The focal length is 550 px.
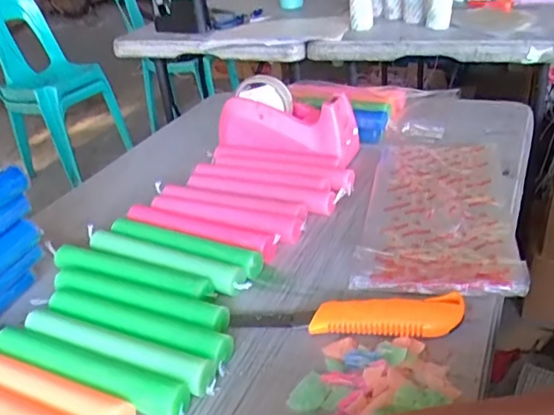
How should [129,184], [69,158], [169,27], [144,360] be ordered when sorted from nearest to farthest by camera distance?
[144,360] → [129,184] → [169,27] → [69,158]

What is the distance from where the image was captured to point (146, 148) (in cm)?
86.7

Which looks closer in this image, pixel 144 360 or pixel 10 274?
pixel 144 360

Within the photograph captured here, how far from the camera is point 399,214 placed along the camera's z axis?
0.624 metres

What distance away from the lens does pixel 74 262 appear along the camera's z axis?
1.948 ft

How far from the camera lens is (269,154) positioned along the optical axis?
756 millimetres

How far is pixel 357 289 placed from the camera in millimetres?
528

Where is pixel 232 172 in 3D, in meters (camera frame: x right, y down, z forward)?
(-0.058, -0.045, 0.723)

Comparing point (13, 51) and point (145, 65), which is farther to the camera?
point (145, 65)

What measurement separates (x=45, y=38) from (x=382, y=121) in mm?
2051

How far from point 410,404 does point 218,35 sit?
126.2cm

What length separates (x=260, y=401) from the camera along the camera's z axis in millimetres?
430

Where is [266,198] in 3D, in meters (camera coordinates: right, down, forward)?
(-0.012, -0.011, 0.658)

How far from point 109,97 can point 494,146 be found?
1.957 meters

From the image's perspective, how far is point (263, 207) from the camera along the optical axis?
0.637m

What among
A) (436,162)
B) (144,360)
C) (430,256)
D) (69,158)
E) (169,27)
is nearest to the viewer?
(144,360)

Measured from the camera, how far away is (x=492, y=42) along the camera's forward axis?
1283 mm

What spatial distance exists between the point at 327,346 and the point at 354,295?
76mm

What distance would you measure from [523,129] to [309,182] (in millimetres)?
363

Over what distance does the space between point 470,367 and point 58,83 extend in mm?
2455

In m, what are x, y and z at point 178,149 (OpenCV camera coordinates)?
(-0.160, -0.094, 0.895)

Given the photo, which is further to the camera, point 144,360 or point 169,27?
point 169,27

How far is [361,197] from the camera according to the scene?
27.01 inches
